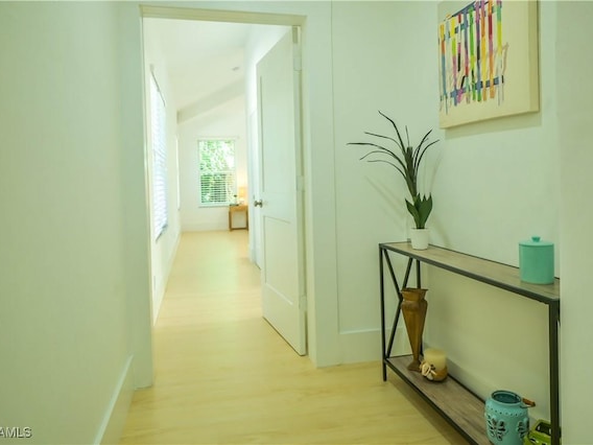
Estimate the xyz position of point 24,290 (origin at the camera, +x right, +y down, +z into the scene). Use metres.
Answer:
(-0.64, 0.16, 1.06)

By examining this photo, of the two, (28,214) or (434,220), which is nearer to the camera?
(28,214)

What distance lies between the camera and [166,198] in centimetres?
611

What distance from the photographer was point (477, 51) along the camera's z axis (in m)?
1.97

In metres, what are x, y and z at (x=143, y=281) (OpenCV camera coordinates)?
(-0.82, 0.32, 2.43)

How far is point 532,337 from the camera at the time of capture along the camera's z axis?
1787 millimetres

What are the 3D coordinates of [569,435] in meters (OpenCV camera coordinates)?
(0.65, 0.50, 1.08)

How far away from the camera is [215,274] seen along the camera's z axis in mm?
5583

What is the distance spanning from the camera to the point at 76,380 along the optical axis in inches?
55.8

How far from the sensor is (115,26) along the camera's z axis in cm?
227

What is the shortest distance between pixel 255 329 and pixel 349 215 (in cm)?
128

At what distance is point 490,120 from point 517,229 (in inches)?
19.1

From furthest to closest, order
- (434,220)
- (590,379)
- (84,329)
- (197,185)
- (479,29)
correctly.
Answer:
(197,185), (434,220), (479,29), (84,329), (590,379)

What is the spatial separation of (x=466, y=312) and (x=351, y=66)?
150 centimetres

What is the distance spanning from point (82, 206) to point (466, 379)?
1.89 m

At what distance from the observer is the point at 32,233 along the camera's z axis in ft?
3.68

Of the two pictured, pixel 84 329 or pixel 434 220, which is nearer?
pixel 84 329

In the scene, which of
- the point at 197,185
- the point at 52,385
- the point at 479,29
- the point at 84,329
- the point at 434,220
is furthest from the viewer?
the point at 197,185

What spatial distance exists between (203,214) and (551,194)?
10.2 metres

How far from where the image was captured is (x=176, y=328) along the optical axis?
347 cm

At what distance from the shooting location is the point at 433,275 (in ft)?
8.27

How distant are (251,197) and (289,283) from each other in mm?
3445

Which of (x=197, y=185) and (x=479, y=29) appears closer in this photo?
(x=479, y=29)
